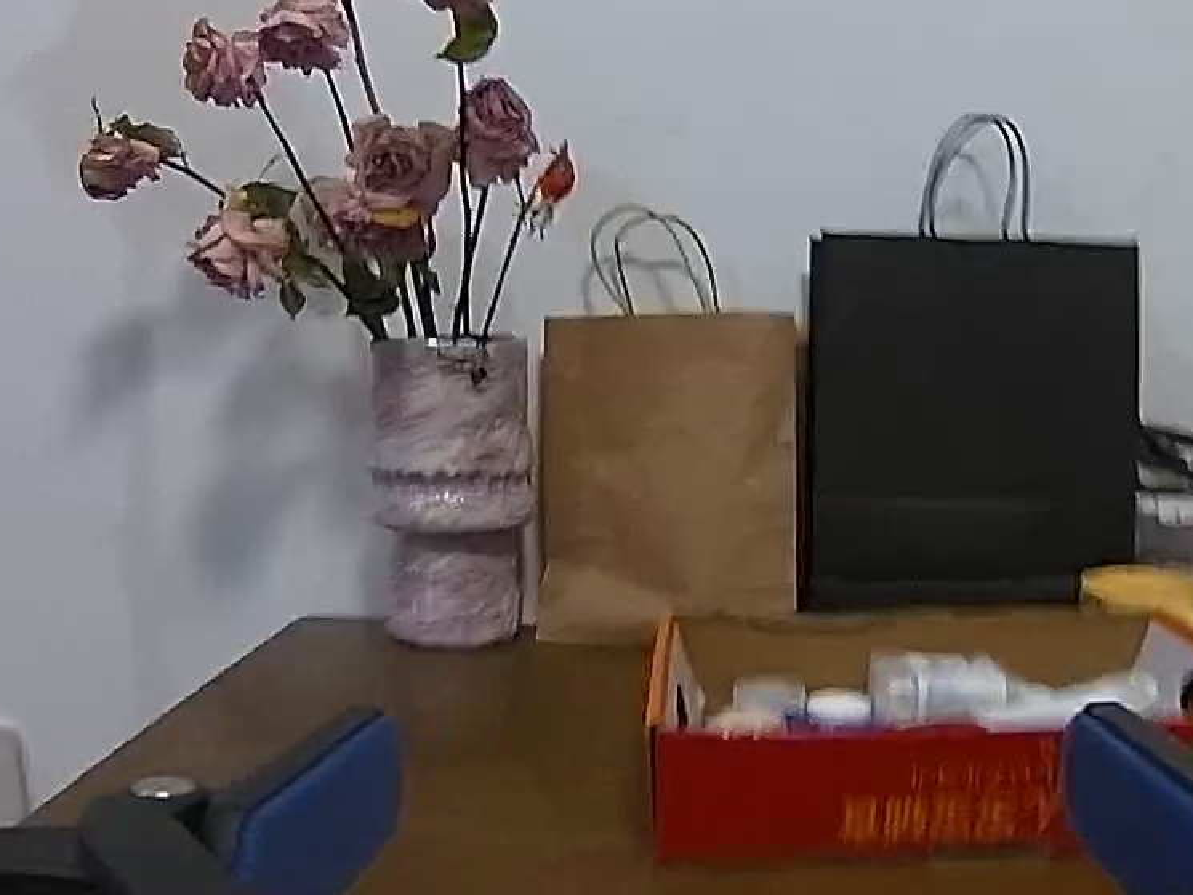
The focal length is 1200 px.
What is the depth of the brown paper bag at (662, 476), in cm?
98.1
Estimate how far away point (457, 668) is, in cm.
86.1
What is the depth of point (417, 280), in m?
0.887
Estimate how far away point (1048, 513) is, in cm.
90.1
